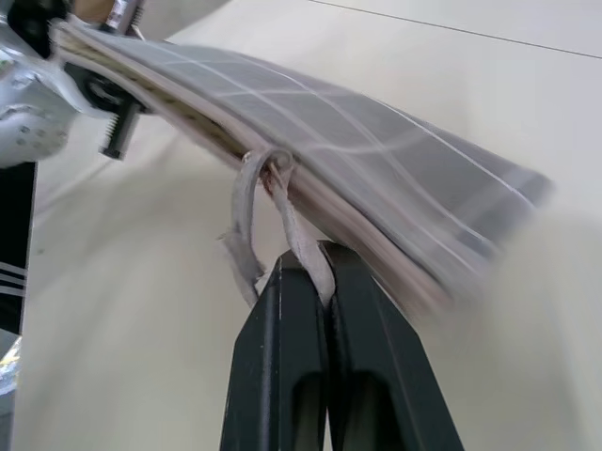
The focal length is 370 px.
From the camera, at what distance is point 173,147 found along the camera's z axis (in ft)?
1.220

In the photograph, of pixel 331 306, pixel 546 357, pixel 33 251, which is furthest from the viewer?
pixel 33 251

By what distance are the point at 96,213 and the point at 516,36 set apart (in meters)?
0.386

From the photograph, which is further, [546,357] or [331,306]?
[546,357]

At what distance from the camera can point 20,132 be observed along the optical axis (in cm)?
30.1

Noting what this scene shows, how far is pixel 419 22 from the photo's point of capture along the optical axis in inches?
13.69

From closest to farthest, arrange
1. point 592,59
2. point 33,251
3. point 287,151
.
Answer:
1. point 287,151
2. point 592,59
3. point 33,251

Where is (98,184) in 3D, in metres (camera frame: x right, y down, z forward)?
(-0.210, -0.044, 0.392)

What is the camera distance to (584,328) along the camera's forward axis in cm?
13.5

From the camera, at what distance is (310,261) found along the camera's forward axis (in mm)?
73

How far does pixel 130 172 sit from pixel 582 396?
0.385 metres

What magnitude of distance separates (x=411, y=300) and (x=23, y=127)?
34.1 centimetres

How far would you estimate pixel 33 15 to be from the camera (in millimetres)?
228

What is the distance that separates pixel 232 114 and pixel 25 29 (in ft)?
0.716

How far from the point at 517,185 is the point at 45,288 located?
0.341m

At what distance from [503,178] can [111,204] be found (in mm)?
327

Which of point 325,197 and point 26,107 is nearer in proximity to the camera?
point 325,197

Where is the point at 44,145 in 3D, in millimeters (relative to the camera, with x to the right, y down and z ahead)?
(-216, -70, 314)

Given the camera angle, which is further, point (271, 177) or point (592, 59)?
point (592, 59)

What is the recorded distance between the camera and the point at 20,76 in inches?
10.98

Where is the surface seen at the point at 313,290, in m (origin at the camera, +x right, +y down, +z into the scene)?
(0.003, 0.012, 0.068)

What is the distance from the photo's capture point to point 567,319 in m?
0.138

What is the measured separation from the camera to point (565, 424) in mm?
120
